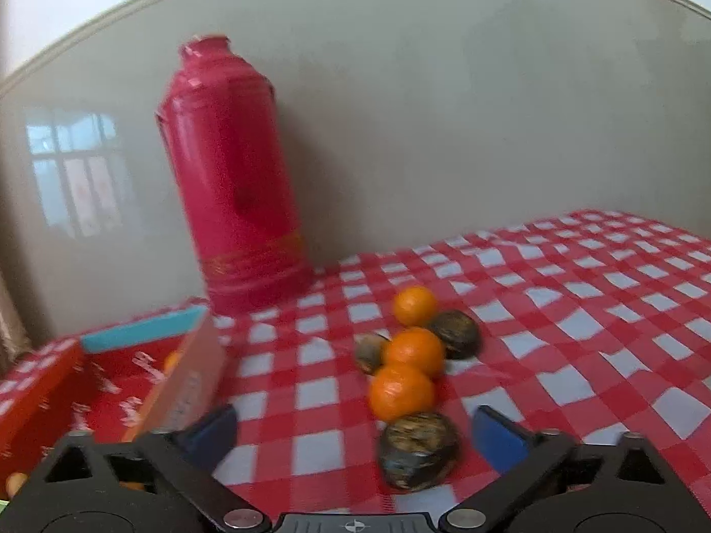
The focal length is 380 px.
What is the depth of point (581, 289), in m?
0.336
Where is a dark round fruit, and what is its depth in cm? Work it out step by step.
Position in the image: (419, 446)
Edges: (377, 452), (458, 452)
Span in pixels = 458 - 377 = 81 px
Physical span: about 4.1 cm
Depth = focal length * physical span / span in pixels = 380 * 4.1 / 81 = 19.2 cm
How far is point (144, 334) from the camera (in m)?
0.334
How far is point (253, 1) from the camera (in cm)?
42.2
